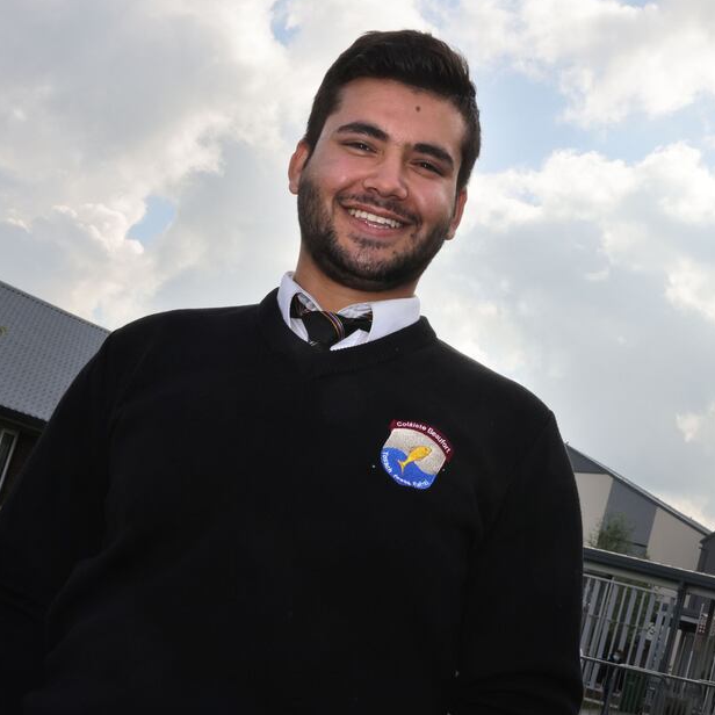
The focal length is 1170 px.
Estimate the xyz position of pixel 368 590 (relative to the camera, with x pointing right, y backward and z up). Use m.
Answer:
(0.02, -2.10, -0.42)

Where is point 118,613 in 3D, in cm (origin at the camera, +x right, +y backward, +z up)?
(-43, -213, -46)

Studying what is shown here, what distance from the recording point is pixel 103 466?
8.12ft

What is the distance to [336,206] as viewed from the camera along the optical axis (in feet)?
8.47

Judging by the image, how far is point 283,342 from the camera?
2433 millimetres

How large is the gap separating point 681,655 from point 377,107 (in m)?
17.6

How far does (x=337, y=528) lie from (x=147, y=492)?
0.37 meters

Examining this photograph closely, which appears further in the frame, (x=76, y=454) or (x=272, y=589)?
(x=76, y=454)

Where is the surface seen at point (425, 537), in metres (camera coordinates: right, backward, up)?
(0.12, -2.16, -0.33)

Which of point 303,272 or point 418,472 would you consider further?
point 303,272

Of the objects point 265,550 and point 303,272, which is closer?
point 265,550

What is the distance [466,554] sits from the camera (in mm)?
2216

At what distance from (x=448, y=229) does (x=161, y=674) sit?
1.18 metres

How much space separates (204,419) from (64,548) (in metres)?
0.44

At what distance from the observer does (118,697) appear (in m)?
2.03

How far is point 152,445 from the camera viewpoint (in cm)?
229

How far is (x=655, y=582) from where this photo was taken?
896 inches

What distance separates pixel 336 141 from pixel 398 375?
58 centimetres

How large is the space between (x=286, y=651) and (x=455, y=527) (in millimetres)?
394

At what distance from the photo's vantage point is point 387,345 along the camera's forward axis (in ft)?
7.98

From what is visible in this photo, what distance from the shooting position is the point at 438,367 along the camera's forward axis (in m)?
2.46
